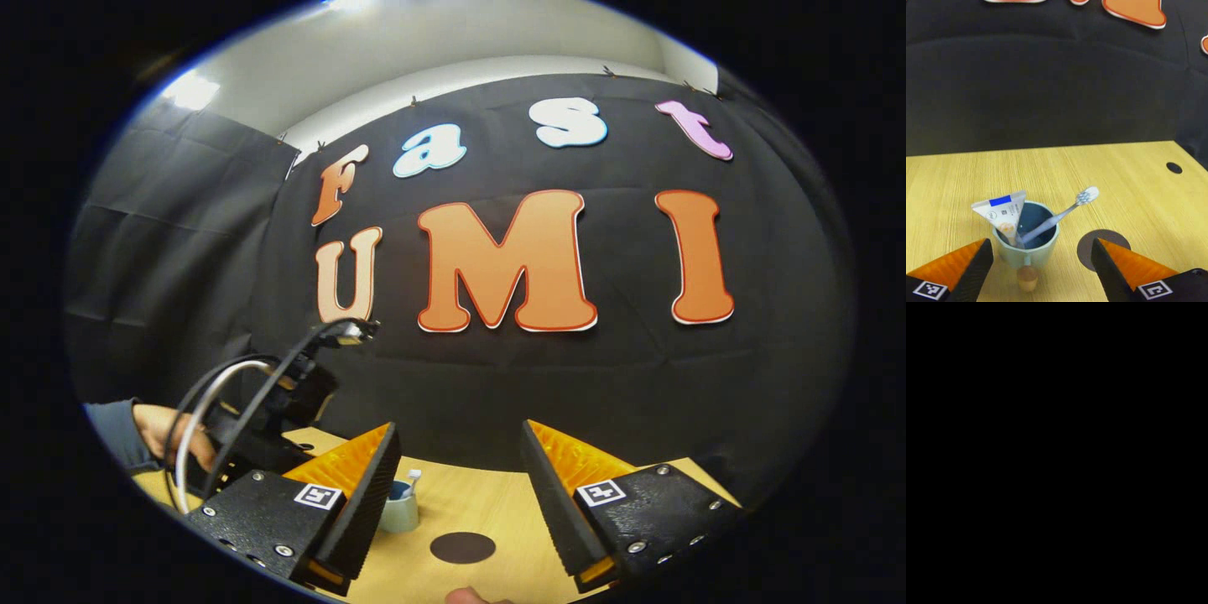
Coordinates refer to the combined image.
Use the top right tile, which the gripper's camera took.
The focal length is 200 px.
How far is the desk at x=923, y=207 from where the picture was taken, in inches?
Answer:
About 13.1 inches.
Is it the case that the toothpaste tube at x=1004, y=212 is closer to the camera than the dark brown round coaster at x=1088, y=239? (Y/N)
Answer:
Y.
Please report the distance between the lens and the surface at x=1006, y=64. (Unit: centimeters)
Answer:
About 34.2 centimeters.
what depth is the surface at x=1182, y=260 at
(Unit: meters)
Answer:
About 0.283 meters.
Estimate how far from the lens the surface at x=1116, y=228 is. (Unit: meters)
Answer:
About 0.355 meters.
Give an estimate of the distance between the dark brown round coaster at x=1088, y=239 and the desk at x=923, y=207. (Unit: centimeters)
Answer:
About 35.4 centimeters.
